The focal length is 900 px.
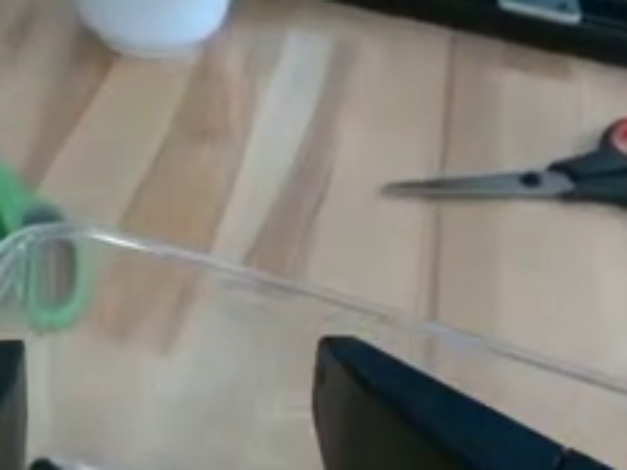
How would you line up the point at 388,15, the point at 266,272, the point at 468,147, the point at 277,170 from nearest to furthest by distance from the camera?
1. the point at 266,272
2. the point at 277,170
3. the point at 468,147
4. the point at 388,15

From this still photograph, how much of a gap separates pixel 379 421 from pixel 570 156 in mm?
463

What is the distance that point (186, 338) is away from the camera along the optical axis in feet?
1.20

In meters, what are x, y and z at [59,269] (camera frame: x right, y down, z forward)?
(-0.108, 0.015, 0.373)

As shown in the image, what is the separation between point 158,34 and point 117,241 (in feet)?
0.50

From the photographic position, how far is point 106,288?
376 mm

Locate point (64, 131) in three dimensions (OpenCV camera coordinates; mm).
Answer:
(-127, -53, 448)

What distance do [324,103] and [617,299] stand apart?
0.18 metres

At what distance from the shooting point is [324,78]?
0.54 m

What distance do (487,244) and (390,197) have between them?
50 millimetres

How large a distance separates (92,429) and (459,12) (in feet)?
1.29

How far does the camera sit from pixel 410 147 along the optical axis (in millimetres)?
504

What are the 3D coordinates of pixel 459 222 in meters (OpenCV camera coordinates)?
(0.068, -0.006, 0.466)

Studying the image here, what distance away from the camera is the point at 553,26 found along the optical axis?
1.997 ft

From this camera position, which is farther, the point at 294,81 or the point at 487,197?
the point at 294,81

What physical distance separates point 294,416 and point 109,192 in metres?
0.14

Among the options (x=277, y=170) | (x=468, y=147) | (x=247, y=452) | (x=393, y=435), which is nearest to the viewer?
(x=393, y=435)

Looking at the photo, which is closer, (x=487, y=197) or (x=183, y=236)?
(x=183, y=236)

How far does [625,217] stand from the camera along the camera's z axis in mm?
499

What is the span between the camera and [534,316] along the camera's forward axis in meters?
0.43

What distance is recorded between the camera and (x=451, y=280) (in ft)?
1.42

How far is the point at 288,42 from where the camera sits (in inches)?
22.08
